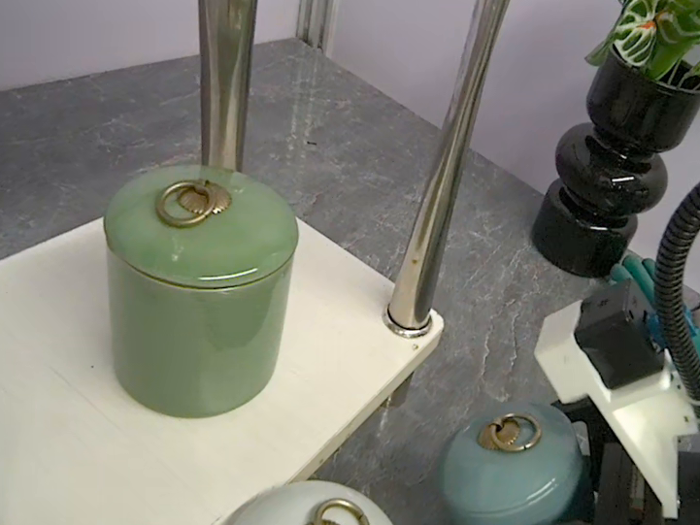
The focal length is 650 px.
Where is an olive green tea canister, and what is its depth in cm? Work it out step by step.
Pixel: (196, 226)
Edges: (110, 296), (288, 284)
Apparent span = sqrt((288 - 110)^2 + (296 - 284)^2) = 178 px
Real span ≈ 7.1 cm
Distance = focal length * real span / apparent span = 650 * 7.1 / 178 = 25.9 cm
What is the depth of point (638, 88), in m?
0.508
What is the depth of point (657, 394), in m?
0.262
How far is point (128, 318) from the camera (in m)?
0.274
